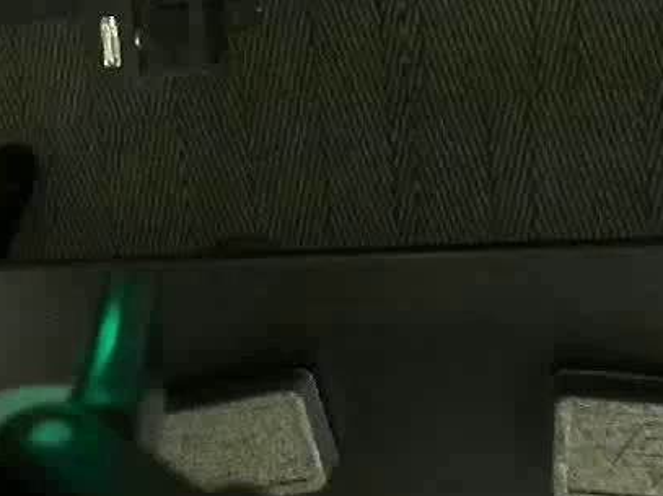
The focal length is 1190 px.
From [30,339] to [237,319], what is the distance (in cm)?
10.7

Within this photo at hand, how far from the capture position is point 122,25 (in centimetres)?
49.6

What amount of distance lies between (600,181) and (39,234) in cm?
67.4

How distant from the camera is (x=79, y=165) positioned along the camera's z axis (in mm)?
1434

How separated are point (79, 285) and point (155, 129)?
2.766 ft

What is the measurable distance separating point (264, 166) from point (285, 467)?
87.3cm

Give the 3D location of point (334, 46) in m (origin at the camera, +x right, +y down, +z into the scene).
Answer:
(0.003, -0.228, 1.332)

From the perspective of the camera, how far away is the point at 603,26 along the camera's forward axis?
4.173 ft

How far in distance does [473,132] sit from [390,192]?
11.8cm

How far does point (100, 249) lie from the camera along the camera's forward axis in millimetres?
1461

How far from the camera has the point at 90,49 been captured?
138.9 centimetres

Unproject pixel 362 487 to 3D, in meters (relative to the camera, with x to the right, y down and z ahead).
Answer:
(0.014, 0.113, 0.579)

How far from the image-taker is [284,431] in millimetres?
536

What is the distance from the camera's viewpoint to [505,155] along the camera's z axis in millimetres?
1331

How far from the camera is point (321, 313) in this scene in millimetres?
559

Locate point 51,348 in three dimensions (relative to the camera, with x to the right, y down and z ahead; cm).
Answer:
(-13.9, 5.0, 59.0)

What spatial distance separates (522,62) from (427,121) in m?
0.122

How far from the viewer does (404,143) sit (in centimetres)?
134.9
